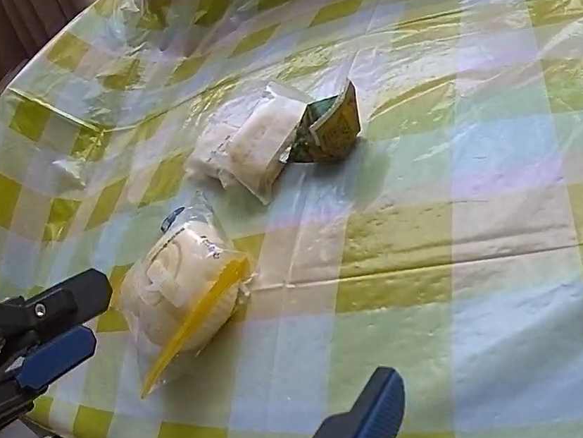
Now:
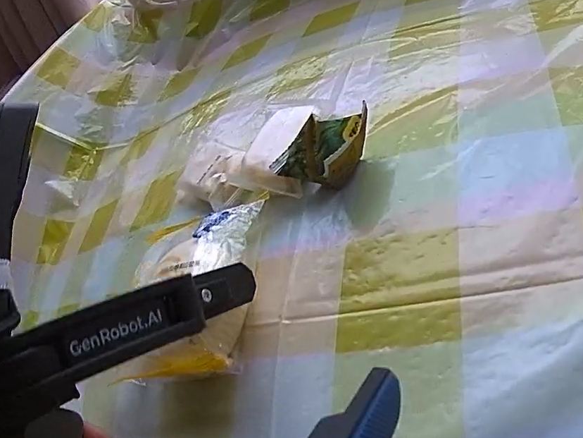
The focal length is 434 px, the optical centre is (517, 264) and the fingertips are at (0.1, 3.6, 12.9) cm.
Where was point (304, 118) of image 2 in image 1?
[311, 102]
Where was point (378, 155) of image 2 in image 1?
[379, 137]
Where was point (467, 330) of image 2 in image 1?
[456, 292]
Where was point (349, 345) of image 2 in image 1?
[348, 306]
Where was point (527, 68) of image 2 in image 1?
[521, 60]
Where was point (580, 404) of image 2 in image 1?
[559, 360]
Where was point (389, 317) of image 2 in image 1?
[385, 281]
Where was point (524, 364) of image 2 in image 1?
[508, 323]
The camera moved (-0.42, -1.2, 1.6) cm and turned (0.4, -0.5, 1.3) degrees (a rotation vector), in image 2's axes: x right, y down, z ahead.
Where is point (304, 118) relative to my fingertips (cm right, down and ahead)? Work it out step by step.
Same point in image 1: (311, 102)
Lens distortion: too large to triangulate
Estimated depth ≈ 23.4 cm
Right of the camera ≈ -13.2 cm
Down from the camera ≈ -9.0 cm
From the fingertips = (right, down, depth) - fingertips = (-13.2, -9.0, 23.4) - (0.1, 3.6, 12.9) = (-13.3, -12.6, 10.5) cm
Between the fingers? no
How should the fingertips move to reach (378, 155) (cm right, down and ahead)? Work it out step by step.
Same point in image 1: (379, 137)
Lens distortion: too large to triangulate
Estimated depth ≈ 22.9 cm
Right of the camera ≈ -7.8 cm
Down from the camera ≈ -6.1 cm
From the fingertips = (right, down, depth) - fingertips = (-7.8, -6.1, 22.9) - (0.1, 3.6, 12.9) = (-7.9, -9.7, 10.0) cm
Between the fingers? no
